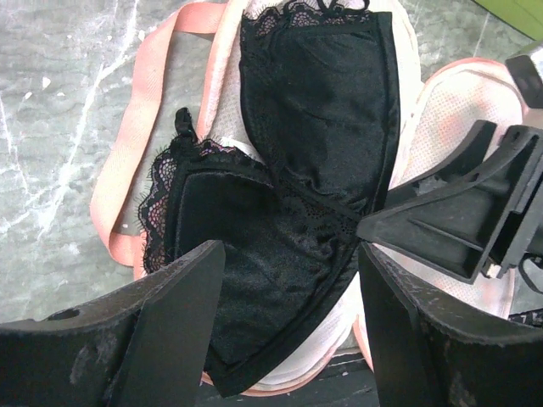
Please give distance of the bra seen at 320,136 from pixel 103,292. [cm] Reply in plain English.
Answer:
Approximately 18.4 cm.
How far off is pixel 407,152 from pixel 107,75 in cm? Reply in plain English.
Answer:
24.4 cm or so.
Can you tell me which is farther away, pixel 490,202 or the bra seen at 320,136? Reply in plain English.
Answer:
My answer is the bra seen at 320,136.
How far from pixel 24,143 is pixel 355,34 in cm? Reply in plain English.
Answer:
Best guess: 23.2 cm.
